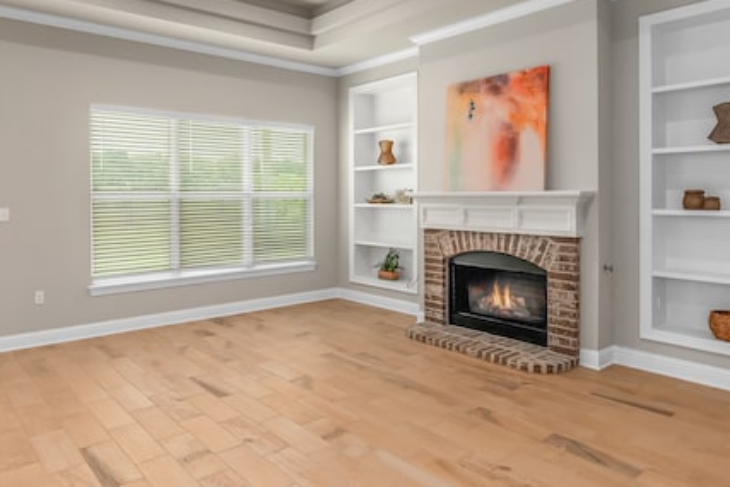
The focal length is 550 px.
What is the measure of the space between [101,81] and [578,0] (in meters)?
4.27

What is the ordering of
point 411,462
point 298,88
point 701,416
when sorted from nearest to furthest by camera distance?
point 411,462, point 701,416, point 298,88

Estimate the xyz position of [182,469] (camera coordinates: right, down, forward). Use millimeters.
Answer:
(-908, 1103, 2746)

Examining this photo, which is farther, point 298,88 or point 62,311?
point 298,88

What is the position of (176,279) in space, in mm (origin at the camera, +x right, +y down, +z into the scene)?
(-1972, 364, 5640)

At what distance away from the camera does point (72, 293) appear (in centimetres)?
497

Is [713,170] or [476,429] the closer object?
[476,429]

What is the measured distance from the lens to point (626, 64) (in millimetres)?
4296

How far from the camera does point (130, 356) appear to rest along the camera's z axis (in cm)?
454

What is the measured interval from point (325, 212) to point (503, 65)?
3.01 m

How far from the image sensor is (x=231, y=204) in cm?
614

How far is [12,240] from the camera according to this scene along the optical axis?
4.60 meters

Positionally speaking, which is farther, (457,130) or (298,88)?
(298,88)

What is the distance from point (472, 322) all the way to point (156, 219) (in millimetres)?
3327

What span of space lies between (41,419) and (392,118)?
484 centimetres

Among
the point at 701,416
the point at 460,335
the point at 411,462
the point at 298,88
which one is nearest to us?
the point at 411,462

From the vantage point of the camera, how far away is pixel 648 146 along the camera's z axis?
422 centimetres

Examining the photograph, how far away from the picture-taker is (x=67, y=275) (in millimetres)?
4927

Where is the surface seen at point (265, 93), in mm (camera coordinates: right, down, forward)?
(-1169, -1770, 6210)

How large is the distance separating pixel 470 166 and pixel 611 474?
113 inches

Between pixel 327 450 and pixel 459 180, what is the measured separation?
2.94 metres

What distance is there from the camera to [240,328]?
5.47 metres

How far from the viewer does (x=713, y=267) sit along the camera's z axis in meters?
4.21
